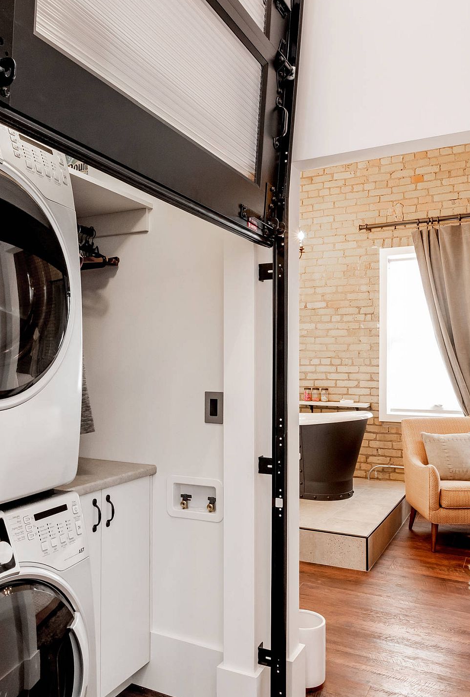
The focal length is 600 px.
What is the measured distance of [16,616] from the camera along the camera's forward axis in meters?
1.32

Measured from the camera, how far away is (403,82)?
2.05 m

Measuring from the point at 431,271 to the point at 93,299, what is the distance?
364cm

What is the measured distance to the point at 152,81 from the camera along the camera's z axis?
1461mm

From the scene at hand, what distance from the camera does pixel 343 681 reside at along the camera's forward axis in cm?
245

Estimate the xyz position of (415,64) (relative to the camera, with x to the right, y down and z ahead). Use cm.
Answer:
(59, -92, 203)

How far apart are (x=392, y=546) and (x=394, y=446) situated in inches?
55.4

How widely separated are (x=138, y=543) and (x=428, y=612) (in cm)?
176

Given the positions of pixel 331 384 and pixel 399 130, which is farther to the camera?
pixel 331 384

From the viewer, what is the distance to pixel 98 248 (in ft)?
8.36

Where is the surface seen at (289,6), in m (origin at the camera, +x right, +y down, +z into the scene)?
(0.18, -1.16, 2.10)

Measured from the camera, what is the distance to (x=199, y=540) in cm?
228

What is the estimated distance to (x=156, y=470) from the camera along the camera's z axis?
7.81 feet

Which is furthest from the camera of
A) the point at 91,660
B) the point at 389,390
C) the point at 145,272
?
the point at 389,390

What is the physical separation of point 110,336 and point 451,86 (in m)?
1.54

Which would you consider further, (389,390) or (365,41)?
(389,390)

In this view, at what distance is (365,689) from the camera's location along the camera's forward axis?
94.1 inches

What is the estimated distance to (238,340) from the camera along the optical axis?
7.04 ft

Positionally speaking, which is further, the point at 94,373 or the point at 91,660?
the point at 94,373

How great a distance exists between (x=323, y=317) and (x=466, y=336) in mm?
1312

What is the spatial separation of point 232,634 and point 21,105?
1834mm

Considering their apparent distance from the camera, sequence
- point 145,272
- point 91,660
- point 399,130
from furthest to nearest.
1. point 145,272
2. point 399,130
3. point 91,660

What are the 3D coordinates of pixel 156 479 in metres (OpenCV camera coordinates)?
(-0.32, 0.53, 2.39)
